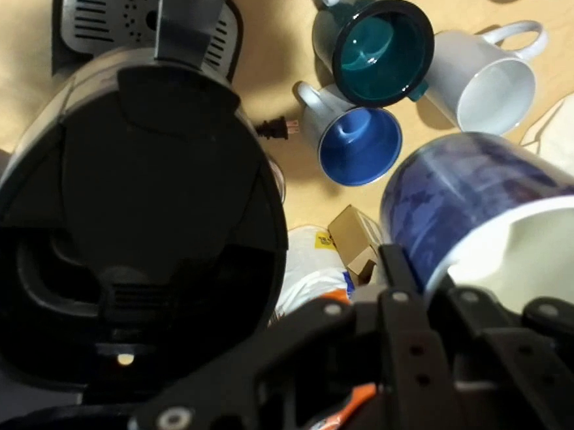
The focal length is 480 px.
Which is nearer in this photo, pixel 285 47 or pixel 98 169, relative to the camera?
pixel 98 169

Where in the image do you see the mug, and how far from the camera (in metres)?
[458,190], 0.149 metres

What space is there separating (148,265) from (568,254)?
202 millimetres

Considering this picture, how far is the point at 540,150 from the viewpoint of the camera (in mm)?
713

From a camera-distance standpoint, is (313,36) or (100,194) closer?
(100,194)

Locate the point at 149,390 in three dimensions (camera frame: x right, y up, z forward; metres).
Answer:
(-0.078, -0.101, 0.278)

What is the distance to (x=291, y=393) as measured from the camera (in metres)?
0.110

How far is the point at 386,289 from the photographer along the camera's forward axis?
0.425ft

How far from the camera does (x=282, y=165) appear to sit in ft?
2.077

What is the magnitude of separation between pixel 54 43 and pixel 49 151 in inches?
12.05

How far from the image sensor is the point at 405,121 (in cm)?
66.8

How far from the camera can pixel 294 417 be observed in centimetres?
11.1

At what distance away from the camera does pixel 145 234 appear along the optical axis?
252mm

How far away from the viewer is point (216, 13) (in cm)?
23.7

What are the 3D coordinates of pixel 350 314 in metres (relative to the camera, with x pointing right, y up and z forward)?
(0.016, -0.026, 0.121)

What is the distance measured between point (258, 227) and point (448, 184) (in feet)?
0.435

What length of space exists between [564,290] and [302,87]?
0.426 meters

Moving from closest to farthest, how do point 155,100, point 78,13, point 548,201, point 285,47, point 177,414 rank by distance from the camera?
1. point 177,414
2. point 548,201
3. point 155,100
4. point 78,13
5. point 285,47
